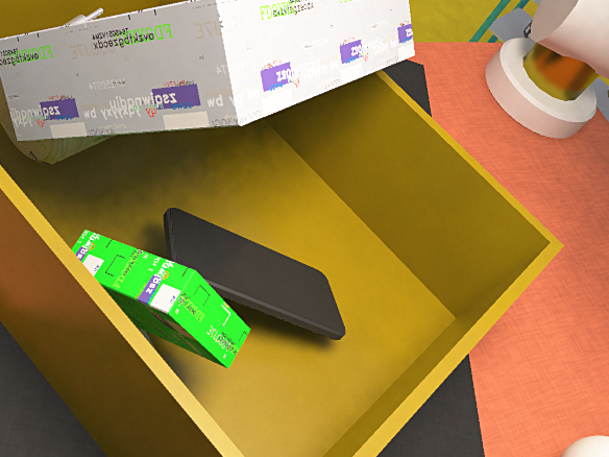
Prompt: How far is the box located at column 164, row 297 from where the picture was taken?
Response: 14.8in or so.

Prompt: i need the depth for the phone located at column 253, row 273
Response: That's 19.9in.

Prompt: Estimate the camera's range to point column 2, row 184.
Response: Close to 14.7in.

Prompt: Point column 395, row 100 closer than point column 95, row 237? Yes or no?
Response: no

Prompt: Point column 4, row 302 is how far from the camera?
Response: About 17.2in.

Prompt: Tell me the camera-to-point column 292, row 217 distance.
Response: About 23.7in.

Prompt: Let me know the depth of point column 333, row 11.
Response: 16.4in.

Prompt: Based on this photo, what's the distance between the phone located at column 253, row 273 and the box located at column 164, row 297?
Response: Roughly 5.3in.

